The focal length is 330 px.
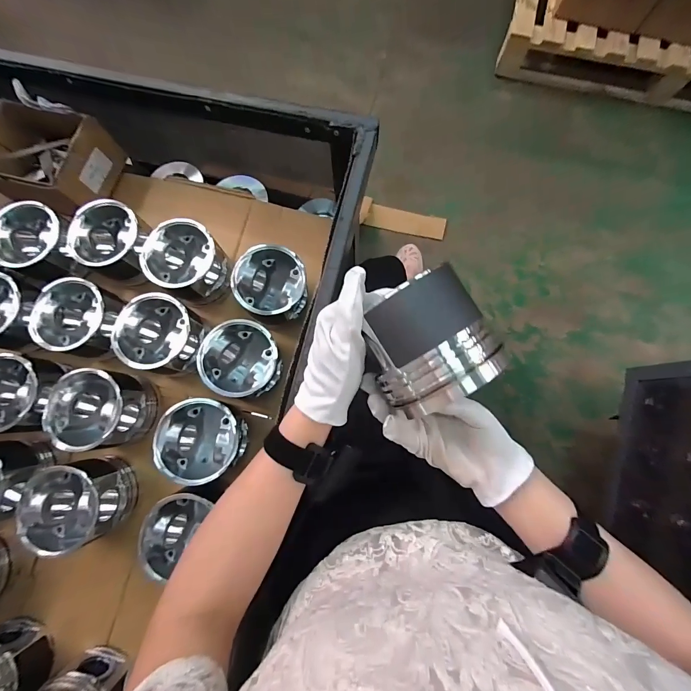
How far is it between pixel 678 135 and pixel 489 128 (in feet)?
2.326

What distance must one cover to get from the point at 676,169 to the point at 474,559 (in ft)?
5.837

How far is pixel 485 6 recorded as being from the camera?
1215 millimetres

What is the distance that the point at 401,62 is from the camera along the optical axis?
1.327 m

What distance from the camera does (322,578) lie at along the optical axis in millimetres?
320

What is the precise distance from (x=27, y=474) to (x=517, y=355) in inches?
49.46

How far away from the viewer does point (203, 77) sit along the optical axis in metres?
1.187

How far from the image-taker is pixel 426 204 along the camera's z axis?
1.494 metres

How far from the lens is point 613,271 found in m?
1.130

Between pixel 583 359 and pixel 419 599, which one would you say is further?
pixel 583 359

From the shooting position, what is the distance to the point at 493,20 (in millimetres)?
1228

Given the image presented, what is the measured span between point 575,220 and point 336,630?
1.427 m

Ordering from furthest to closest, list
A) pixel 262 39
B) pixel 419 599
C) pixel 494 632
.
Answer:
pixel 262 39, pixel 419 599, pixel 494 632

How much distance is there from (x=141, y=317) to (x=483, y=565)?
53.1 cm

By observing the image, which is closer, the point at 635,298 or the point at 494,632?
the point at 494,632

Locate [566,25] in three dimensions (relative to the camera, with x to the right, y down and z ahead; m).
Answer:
(0.782, -1.135, 1.178)

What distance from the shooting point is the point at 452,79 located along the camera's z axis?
1.324m

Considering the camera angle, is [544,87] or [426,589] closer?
[426,589]

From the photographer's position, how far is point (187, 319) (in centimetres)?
49.1

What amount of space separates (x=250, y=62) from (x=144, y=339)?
1277 mm

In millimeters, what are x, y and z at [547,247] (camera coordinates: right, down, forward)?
(760, -368, 1252)

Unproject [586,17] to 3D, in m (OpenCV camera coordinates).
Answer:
(0.846, -1.151, 1.166)

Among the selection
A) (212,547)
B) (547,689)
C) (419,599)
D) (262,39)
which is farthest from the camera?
(262,39)
